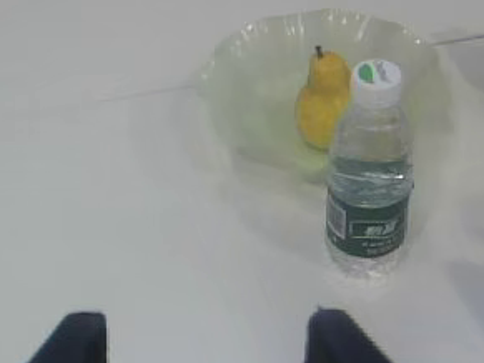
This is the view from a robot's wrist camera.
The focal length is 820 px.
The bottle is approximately 55 millimetres in width.
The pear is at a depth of 688 millimetres.
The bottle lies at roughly 546 millimetres from the camera.
